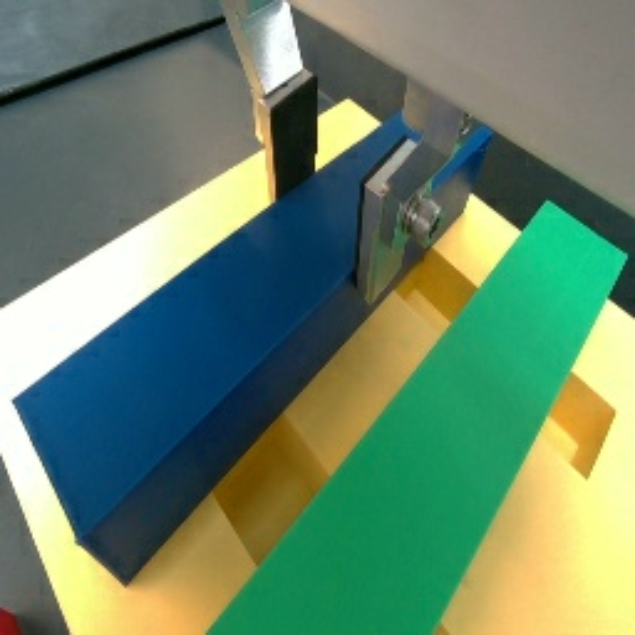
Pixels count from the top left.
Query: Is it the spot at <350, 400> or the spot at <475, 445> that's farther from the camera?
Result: The spot at <350, 400>.
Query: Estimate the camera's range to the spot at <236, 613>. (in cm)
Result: 8.8 centimeters.
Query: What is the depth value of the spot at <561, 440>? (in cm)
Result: 17.7 centimeters.
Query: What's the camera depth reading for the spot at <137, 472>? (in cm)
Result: 9.2 centimeters.
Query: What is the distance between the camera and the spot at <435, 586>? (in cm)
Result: 9.4 centimeters.
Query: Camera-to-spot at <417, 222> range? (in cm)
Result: 11.1 centimeters.
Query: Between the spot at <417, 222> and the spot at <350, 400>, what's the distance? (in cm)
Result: 6.2 centimeters.
